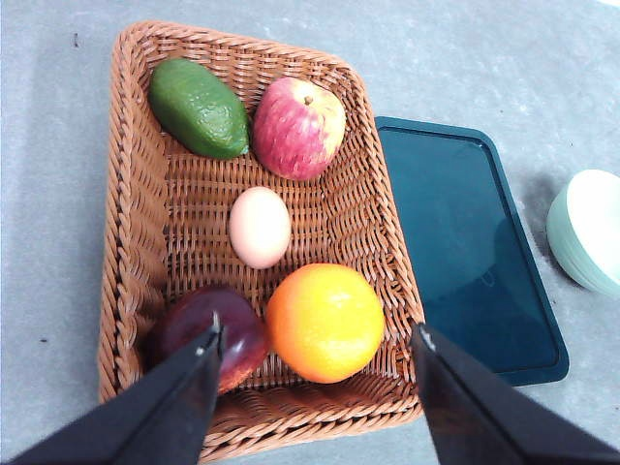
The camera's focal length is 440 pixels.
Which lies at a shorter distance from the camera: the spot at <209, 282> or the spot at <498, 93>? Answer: spot at <209, 282>
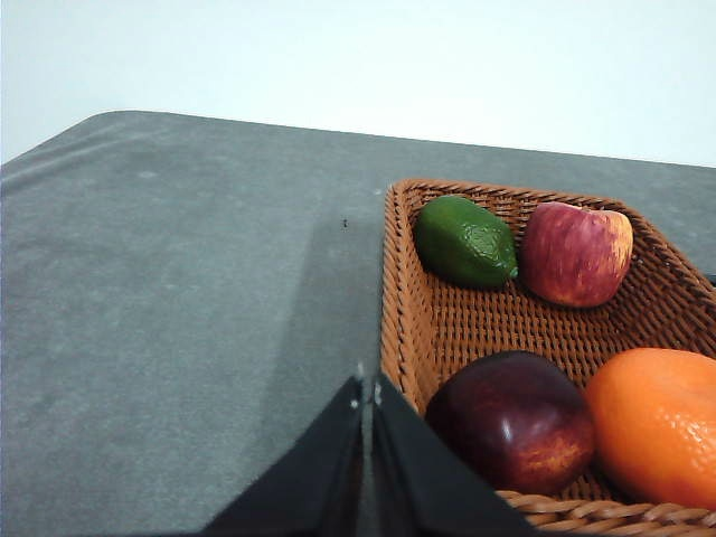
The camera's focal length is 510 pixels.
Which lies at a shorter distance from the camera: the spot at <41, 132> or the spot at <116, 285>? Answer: spot at <116, 285>
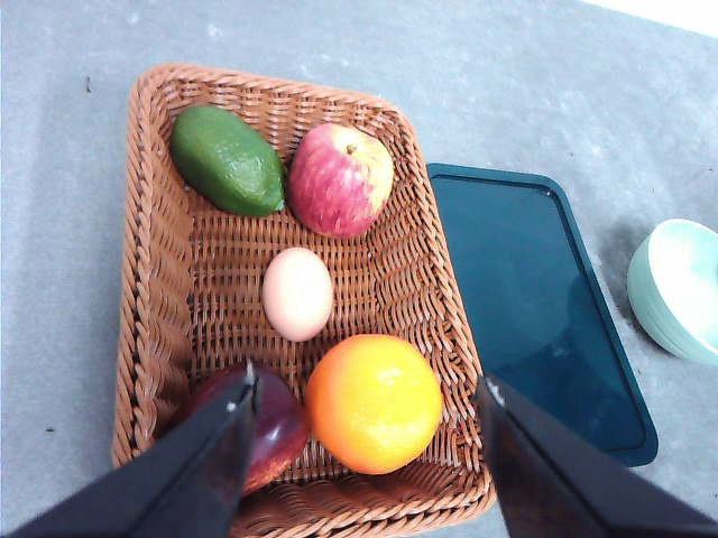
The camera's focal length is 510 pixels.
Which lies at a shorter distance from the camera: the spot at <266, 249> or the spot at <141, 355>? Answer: spot at <141, 355>
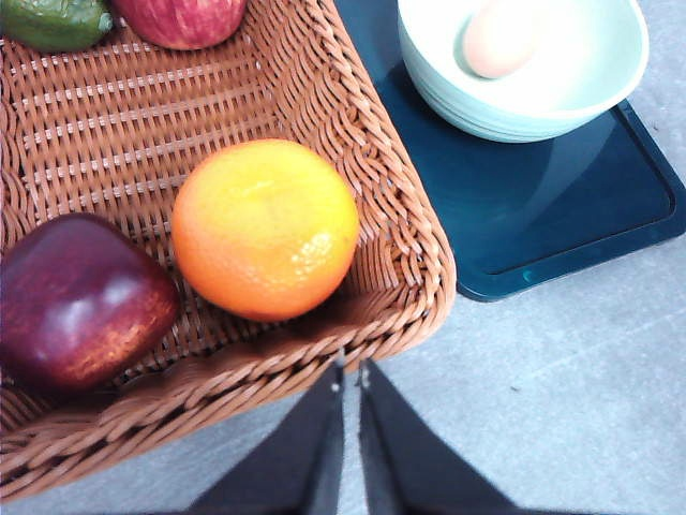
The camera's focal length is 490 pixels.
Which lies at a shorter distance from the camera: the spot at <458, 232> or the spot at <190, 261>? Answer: spot at <190, 261>
